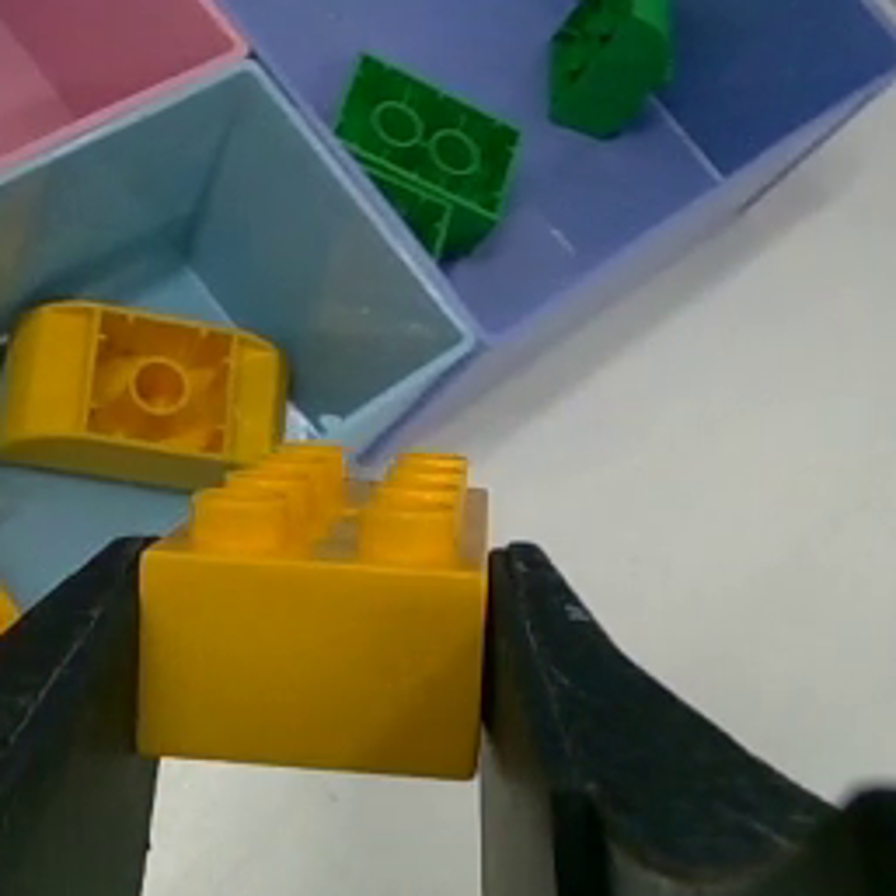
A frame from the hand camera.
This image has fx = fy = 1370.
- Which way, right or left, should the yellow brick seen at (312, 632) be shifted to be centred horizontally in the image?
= right
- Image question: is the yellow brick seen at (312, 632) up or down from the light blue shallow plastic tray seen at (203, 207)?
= down
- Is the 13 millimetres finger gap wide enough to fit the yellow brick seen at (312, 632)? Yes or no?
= No
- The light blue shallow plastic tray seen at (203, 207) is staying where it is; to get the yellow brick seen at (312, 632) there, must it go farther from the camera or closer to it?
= farther
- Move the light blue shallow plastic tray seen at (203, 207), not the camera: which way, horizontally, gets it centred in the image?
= right
